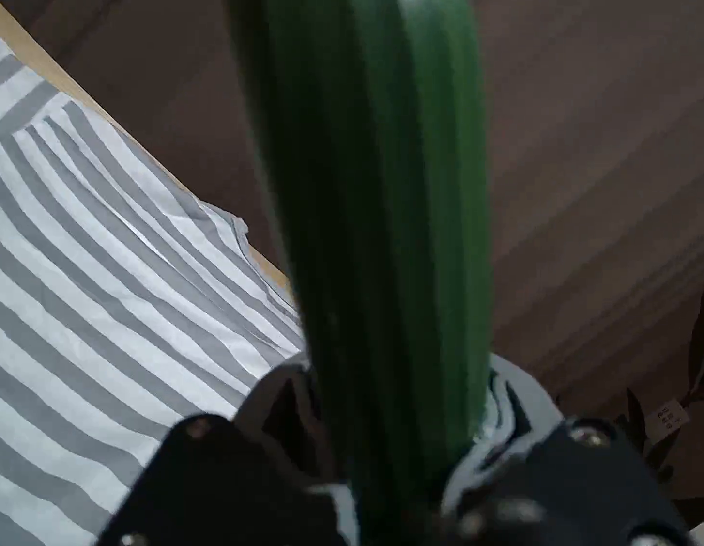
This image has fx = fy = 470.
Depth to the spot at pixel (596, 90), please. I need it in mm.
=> The depth is 1002 millimetres.
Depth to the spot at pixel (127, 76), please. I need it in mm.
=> The depth is 917 millimetres.
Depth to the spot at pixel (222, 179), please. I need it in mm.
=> The depth is 1046 millimetres.
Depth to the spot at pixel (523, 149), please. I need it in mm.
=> The depth is 1069 millimetres.
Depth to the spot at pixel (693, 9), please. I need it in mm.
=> The depth is 914 millimetres.
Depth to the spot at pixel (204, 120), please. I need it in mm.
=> The depth is 977 millimetres.
